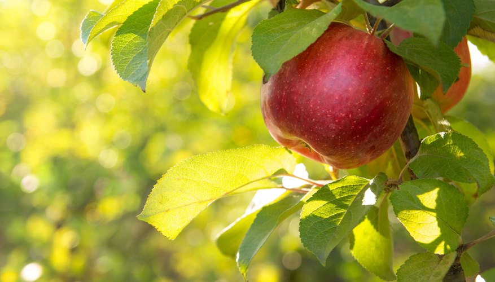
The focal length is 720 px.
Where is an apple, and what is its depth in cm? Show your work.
Location: (340, 98)
Edge pixels: (266, 126), (408, 73)
Size in the image = sqrt((408 - 266)^2 + (126 - 73)^2) = 152 px
Physical size: about 7.3 cm
Distance from the camera = focal length * physical size / size in the image = 720 * 7.3 / 152 = 34.6 cm
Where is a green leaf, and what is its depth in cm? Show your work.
Location: (209, 183)
Edge pixels: (138, 217), (284, 148)
Size in the image = sqrt((284 - 138)^2 + (217 - 148)^2) = 161 px
Physical size: about 8.5 cm
Distance from the camera = focal length * physical size / size in the image = 720 * 8.5 / 161 = 38.0 cm
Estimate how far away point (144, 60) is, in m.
0.330
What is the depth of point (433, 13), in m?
0.279
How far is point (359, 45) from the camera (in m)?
0.343
